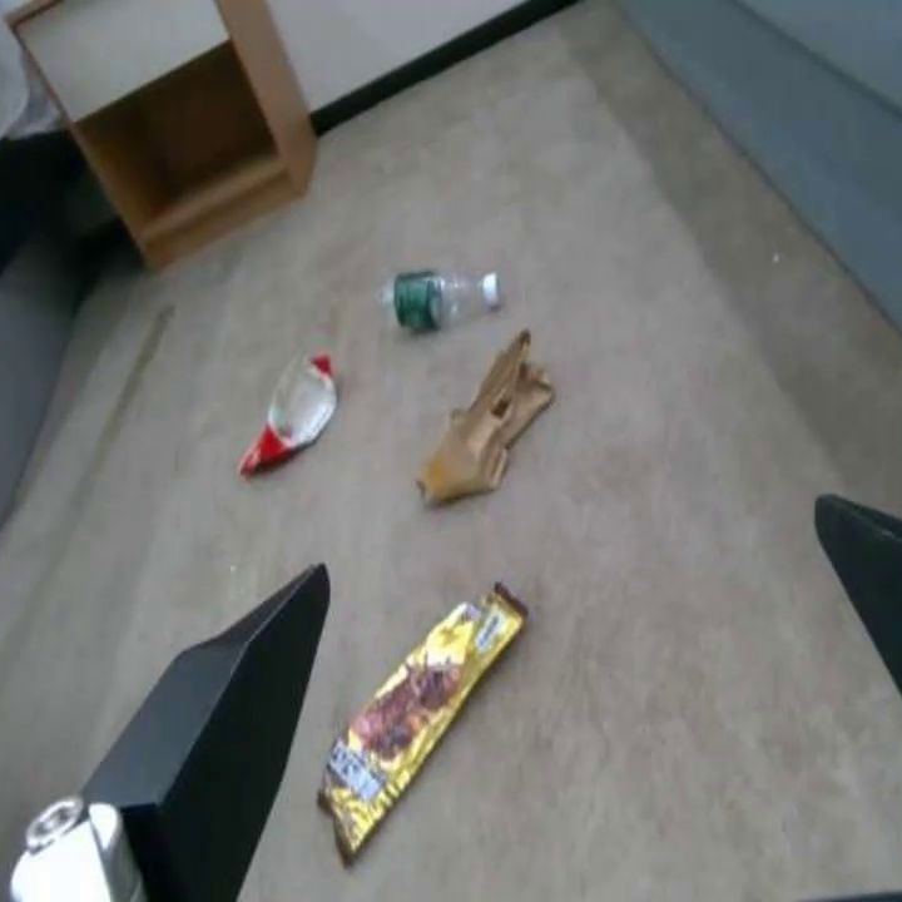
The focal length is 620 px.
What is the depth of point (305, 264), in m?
1.164
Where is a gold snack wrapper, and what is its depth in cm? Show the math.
Pixel: (391, 737)
Edges: (379, 691), (440, 737)
Apparent size = sqrt((440 - 379)**2 + (737 - 691)**2) = 76 px
Real size ~ 6.6 cm
Distance = focal length * real size / apparent size = 620 * 6.6 / 76 = 53.8 cm
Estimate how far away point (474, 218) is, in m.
1.046
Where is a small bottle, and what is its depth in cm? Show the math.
Pixel: (429, 302)
Edges: (386, 306), (500, 293)
Apparent size = sqrt((500 - 386)**2 + (306 - 293)**2) = 115 px
Real size ~ 15.7 cm
Distance = focal length * real size / apparent size = 620 * 15.7 / 115 = 84.6 cm
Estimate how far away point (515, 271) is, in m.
0.903
